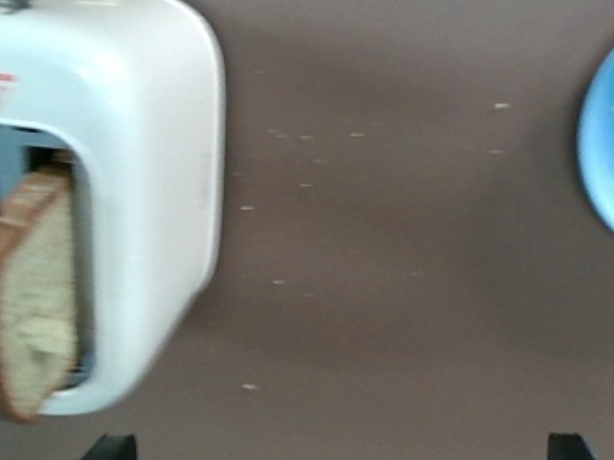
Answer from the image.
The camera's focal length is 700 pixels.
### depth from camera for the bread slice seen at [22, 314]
Roughly 329 mm.

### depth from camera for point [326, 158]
Roughly 500 mm.

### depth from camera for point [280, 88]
Roughly 484 mm.

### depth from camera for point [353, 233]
Roughly 520 mm.

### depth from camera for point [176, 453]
Roughly 624 mm.

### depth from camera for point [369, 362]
Roughly 563 mm.

